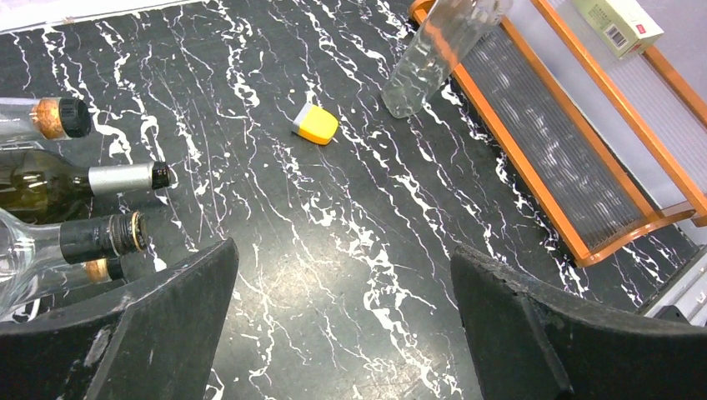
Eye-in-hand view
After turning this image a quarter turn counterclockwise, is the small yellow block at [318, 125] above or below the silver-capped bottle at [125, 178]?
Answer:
Above
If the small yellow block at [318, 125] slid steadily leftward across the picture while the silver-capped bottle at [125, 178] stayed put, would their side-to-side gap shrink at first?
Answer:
Yes
